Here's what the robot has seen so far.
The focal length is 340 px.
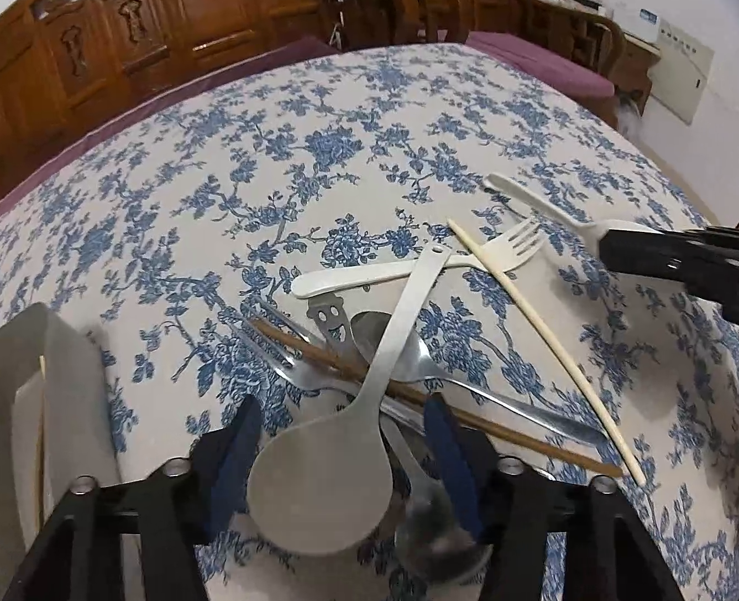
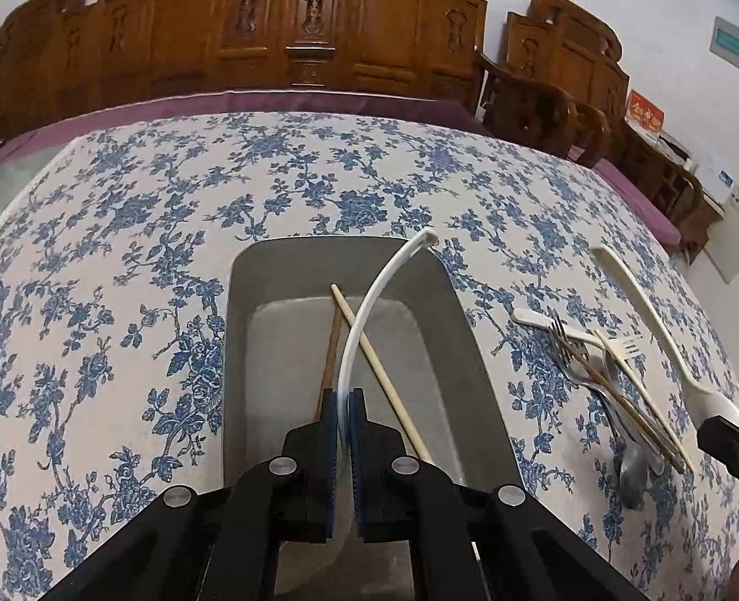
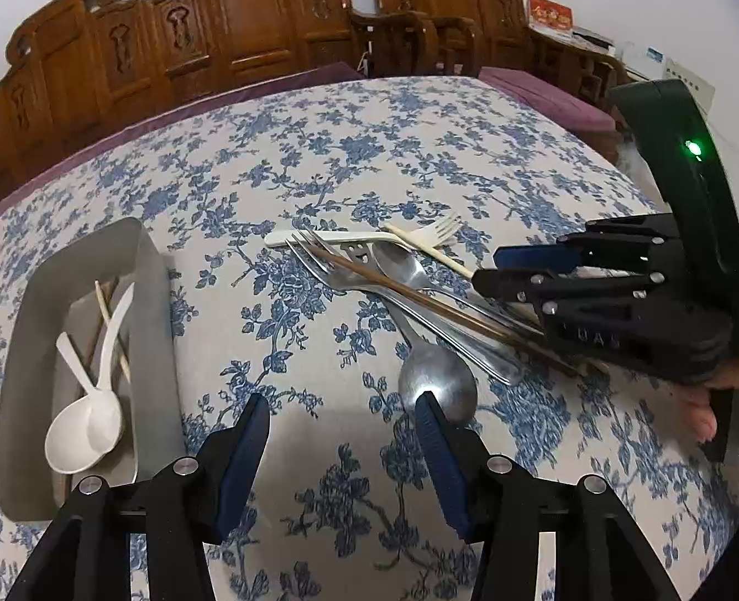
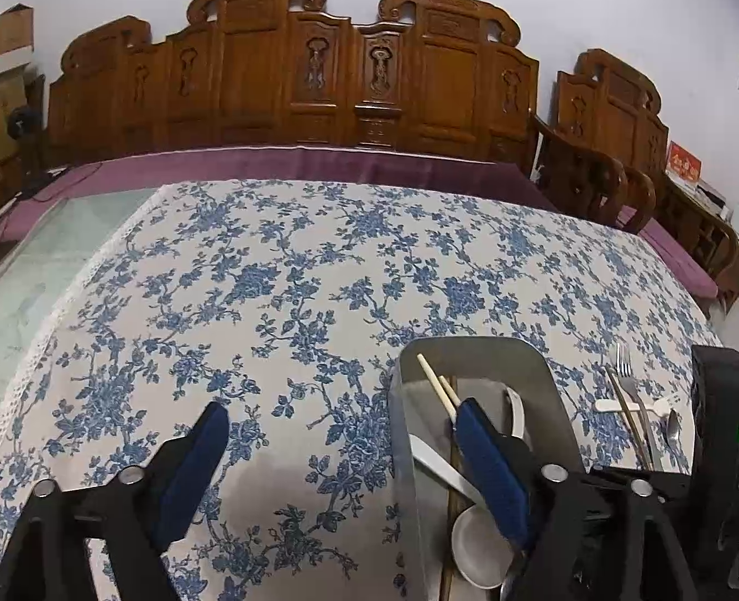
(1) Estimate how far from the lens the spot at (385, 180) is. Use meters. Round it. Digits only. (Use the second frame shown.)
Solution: 0.36
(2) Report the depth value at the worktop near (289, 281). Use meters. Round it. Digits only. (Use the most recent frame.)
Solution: 0.36
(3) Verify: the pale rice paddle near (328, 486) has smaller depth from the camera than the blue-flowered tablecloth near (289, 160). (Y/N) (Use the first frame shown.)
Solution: Y
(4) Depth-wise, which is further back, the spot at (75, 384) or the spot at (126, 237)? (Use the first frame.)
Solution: spot at (126, 237)
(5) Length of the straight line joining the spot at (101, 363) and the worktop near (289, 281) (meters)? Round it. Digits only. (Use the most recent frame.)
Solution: 0.22
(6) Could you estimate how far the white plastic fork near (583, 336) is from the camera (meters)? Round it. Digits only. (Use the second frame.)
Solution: 0.25
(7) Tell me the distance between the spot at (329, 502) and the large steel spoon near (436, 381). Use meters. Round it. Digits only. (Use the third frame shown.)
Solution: 0.08
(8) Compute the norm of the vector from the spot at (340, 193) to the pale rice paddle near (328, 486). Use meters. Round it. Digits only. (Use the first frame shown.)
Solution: 0.19
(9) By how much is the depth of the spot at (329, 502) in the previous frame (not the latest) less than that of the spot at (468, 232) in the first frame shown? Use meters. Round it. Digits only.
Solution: 0.06
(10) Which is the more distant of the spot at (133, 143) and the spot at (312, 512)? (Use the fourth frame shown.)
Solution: spot at (133, 143)
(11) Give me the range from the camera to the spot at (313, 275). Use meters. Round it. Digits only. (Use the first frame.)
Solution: 0.19
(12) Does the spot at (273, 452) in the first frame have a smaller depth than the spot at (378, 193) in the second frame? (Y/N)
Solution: Y
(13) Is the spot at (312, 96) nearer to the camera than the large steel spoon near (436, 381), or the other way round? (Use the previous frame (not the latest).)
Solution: large steel spoon near (436, 381)
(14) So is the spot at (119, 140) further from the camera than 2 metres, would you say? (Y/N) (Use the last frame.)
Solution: N
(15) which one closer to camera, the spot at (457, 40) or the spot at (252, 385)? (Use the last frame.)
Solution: spot at (252, 385)
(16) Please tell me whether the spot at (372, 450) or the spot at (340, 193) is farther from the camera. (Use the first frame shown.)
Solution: spot at (340, 193)
